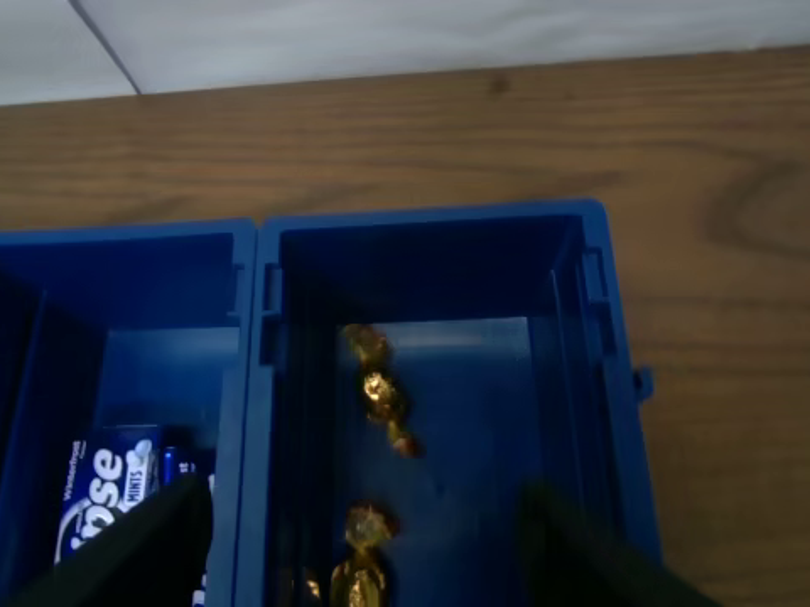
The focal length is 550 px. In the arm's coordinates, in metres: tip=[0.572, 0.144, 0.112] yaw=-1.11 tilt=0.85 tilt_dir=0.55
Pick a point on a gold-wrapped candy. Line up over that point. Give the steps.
Gold-wrapped candy: pixel (360, 580)
Going straight down, the gripper lands at: (402, 497)
Gap right in the picture ≈ -0.014 m
Gap up in the picture ≈ -0.029 m
Picture right, in the arm's axes = (cos(yaw), sin(yaw)) = (cos(-1.11), sin(-1.11)) = (0.445, -0.896)
Picture up, in the arm's axes = (-sin(yaw), cos(yaw)) = (0.896, 0.445)
Move = gap right × picture right + gap up × picture up = -0.014 × (0.445, -0.896) + (-0.029) × (0.896, 0.445) = (-0.032, 0.000) m
New position = tip + move = (0.572, 0.144) + (-0.032, 0.000) = (0.540, 0.144) m
Length of the move = √((-0.032)² + 0.000²) = 0.032 m
Lined up before moving (within 0.02 m)? 0.032 ≥ 0.02, so no
